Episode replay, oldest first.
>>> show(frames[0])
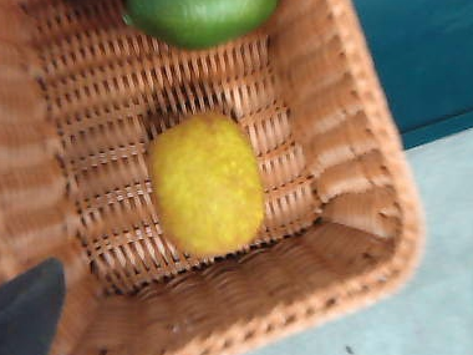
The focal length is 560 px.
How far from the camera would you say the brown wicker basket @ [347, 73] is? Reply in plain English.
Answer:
Along the camera's viewing axis, the brown wicker basket @ [347, 73] is 0.284m out.
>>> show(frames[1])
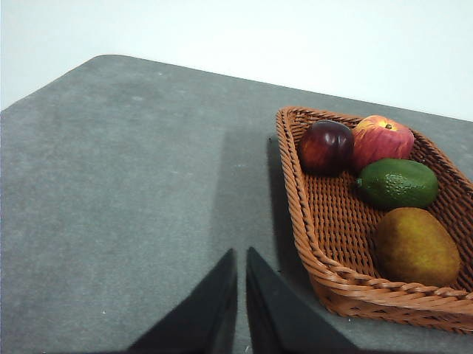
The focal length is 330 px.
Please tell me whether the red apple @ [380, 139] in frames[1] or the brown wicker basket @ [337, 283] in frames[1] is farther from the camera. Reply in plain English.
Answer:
Measured from the camera, the farther of the red apple @ [380, 139] in frames[1] and the brown wicker basket @ [337, 283] in frames[1] is the red apple.
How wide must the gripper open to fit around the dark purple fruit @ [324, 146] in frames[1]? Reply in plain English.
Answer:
The dark purple fruit @ [324, 146] in frames[1] is approximately 0.061m in width.
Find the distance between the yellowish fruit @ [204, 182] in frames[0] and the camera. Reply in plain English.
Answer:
The camera is separated from the yellowish fruit @ [204, 182] in frames[0] by 0.264m.
